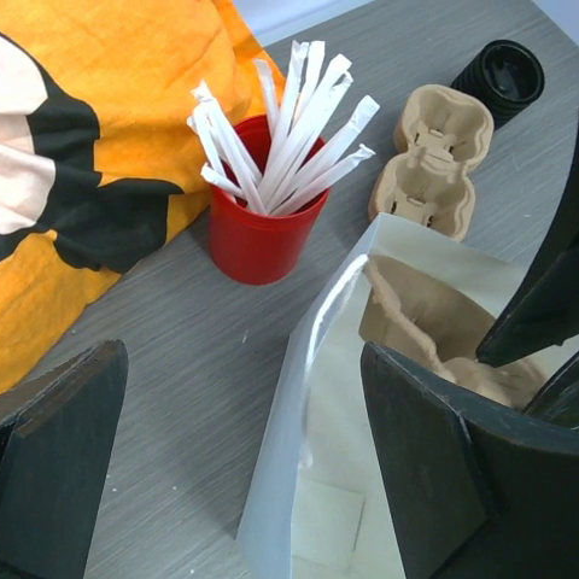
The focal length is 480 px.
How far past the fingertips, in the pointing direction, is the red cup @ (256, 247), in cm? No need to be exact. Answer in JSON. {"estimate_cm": 23}
